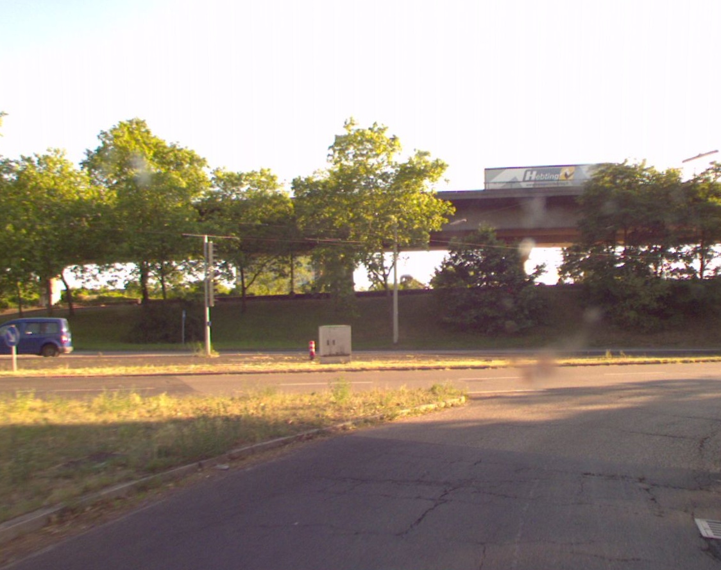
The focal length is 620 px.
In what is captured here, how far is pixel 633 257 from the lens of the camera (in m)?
52.6

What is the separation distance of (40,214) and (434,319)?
3177 cm

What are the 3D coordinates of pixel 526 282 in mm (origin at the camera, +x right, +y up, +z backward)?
(14153, 72, -52253)

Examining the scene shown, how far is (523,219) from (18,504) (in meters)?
65.1

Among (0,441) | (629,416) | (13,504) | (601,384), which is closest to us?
(13,504)

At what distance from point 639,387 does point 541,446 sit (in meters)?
10.2

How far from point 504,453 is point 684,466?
2.16 m

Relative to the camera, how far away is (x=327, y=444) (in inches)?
337

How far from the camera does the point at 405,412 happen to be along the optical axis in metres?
11.5

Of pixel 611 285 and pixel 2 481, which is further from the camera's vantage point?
pixel 611 285

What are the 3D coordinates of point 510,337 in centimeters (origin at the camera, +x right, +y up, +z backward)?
(1258, -442, -5099)

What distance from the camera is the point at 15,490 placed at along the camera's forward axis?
5434mm

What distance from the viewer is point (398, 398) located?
13.0 meters

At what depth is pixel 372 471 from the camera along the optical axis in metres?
6.98

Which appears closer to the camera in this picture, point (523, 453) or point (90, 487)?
point (90, 487)

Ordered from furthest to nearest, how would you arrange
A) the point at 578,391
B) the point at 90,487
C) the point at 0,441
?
the point at 578,391
the point at 0,441
the point at 90,487

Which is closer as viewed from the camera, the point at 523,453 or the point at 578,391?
the point at 523,453

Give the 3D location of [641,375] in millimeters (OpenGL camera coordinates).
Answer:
(9995, -3185, -21502)

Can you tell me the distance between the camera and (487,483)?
253 inches

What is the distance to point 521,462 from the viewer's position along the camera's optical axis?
7320mm

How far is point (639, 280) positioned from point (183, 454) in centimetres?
4880

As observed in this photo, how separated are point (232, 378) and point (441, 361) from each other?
11.1m

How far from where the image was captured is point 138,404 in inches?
445
